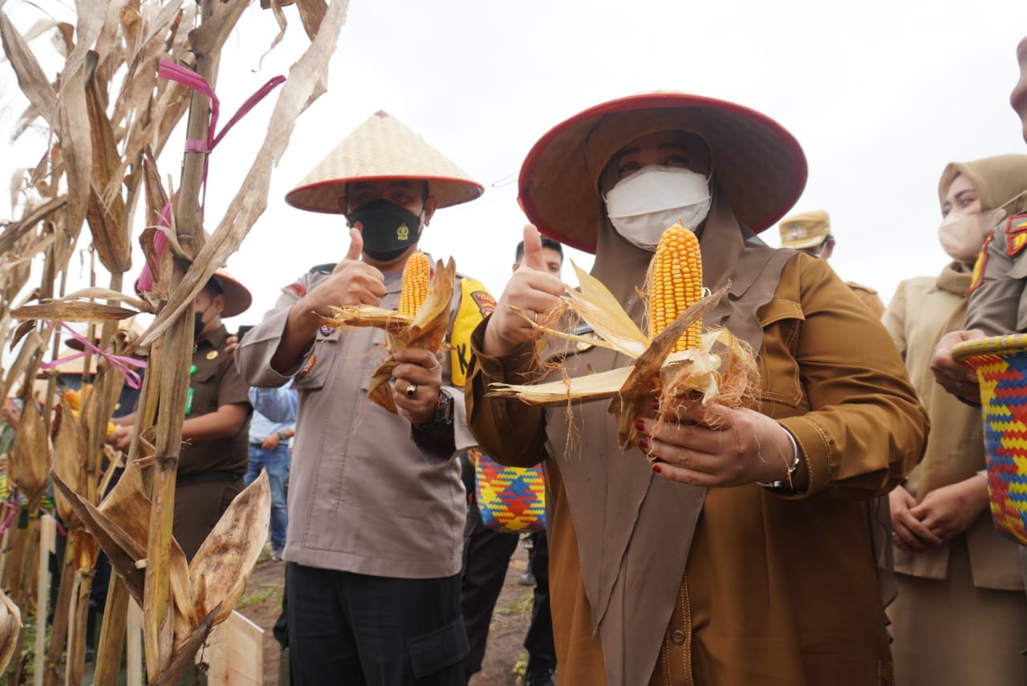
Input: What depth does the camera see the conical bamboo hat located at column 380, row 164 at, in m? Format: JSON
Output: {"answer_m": 1.559}
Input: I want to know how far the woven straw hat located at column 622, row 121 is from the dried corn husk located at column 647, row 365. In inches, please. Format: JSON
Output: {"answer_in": 21.0}
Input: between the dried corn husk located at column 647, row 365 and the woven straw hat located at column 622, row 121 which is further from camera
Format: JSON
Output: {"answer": "woven straw hat"}
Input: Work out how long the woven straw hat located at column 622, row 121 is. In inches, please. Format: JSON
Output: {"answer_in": 18.1}
